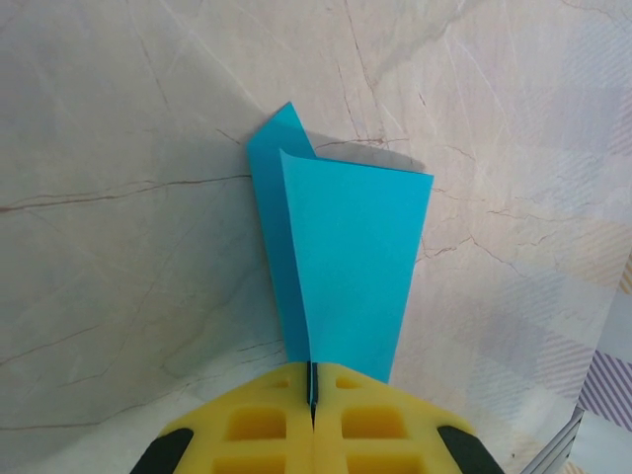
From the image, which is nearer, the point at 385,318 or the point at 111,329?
the point at 111,329

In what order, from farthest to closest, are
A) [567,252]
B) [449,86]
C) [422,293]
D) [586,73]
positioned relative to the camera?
1. [567,252]
2. [586,73]
3. [422,293]
4. [449,86]

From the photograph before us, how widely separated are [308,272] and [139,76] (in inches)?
2.52

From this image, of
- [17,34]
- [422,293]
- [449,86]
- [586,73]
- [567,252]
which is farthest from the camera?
[567,252]

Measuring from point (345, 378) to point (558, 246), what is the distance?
251mm

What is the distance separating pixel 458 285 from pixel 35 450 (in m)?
0.166

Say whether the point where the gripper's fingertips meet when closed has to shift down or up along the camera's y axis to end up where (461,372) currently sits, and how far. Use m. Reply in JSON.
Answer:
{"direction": "down", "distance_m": 0.040}

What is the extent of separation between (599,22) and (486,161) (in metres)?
0.122

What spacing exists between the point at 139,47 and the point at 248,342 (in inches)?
2.98

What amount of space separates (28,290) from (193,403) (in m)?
0.051

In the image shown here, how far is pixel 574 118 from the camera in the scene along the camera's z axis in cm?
22.2

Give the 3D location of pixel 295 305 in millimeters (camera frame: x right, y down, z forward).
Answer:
(-4, 19, 112)

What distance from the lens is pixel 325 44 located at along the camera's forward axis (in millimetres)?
98

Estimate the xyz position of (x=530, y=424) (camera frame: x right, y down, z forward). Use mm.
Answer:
(207, 174, 360)

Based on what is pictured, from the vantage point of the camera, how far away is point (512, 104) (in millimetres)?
170

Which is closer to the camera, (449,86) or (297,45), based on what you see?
(297,45)

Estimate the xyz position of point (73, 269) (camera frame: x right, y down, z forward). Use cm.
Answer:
(-4.6, 0.6, 7.5)

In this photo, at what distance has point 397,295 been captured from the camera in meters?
0.145

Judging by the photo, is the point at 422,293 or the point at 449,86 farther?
the point at 422,293

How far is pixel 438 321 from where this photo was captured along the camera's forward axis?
0.591ft

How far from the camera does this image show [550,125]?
204 millimetres

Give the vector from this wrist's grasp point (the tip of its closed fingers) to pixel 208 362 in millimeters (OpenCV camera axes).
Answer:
(-27, -2, 9)

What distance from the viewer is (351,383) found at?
0.078 m

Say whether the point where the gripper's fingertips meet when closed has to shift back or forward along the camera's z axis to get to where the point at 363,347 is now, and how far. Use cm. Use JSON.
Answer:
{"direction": "forward", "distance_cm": 4.6}

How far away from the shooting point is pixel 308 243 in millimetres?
108

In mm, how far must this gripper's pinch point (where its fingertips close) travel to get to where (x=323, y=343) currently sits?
31

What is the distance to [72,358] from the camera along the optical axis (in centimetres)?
7.9
